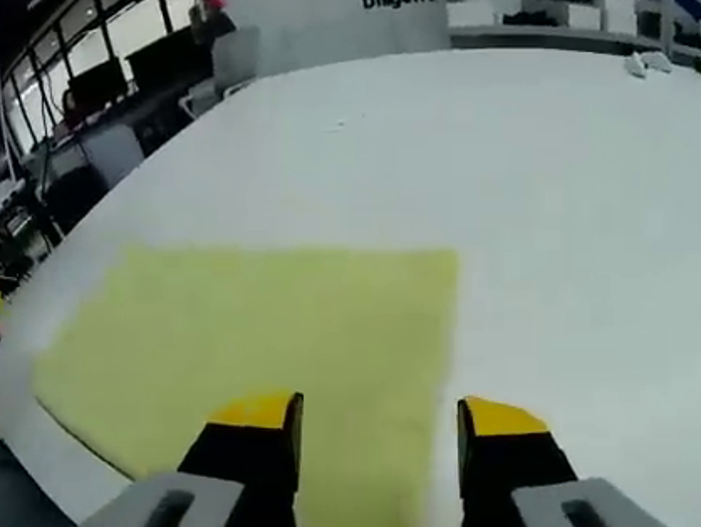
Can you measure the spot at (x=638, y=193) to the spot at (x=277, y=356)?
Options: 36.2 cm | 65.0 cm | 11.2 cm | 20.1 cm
36.2 cm
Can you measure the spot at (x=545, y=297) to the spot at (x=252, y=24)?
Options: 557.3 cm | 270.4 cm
270.4 cm
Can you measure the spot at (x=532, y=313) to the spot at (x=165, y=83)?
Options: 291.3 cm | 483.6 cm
291.3 cm
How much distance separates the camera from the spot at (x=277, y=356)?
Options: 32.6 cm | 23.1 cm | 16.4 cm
23.1 cm
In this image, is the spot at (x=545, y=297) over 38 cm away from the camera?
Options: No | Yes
No
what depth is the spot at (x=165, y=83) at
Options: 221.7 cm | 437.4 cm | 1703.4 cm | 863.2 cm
221.7 cm
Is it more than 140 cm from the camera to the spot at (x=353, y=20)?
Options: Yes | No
No
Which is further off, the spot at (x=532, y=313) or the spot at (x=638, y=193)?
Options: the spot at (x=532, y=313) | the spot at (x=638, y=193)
the spot at (x=638, y=193)
